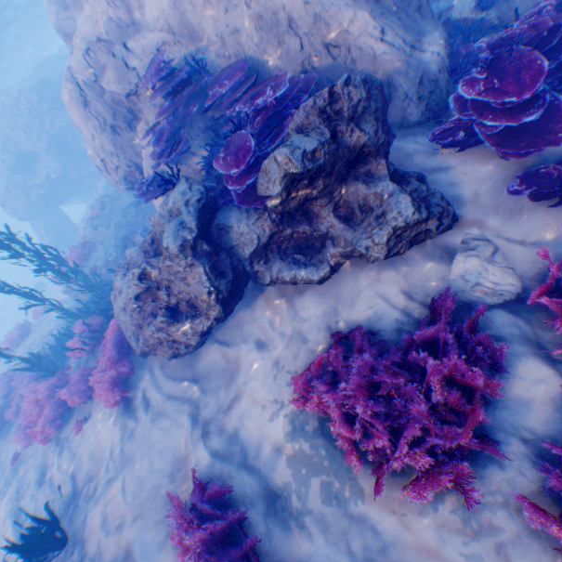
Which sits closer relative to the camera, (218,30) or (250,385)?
(250,385)

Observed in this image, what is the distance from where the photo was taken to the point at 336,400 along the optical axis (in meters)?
3.70

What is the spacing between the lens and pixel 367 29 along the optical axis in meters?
4.92

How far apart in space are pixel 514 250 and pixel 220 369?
198 inches

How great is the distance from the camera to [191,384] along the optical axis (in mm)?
5906

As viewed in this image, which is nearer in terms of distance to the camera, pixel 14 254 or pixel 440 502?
pixel 440 502

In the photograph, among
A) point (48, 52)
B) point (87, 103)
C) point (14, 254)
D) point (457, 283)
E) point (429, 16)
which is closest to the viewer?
point (457, 283)

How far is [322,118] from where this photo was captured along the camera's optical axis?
3.85 metres

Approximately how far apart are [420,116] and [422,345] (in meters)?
3.82

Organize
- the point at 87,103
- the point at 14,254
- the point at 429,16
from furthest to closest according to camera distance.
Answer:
the point at 14,254
the point at 87,103
the point at 429,16

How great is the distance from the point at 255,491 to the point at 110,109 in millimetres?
9850

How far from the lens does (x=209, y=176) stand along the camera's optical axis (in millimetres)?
6116

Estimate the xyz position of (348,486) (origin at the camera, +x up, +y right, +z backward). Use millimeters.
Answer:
(-2483, 820, -3577)

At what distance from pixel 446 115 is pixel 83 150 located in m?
25.6

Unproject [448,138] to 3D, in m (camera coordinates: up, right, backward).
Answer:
(2.14, 2.52, -4.48)

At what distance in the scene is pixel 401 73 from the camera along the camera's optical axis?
15.8 feet

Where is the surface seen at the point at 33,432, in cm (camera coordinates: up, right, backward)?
(-405, -661, -794)

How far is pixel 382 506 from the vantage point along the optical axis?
3346 millimetres

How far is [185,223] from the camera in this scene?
4.78 metres

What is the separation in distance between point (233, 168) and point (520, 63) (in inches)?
149

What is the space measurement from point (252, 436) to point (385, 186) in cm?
417

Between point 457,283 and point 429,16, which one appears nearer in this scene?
point 457,283

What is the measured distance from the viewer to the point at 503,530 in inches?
114
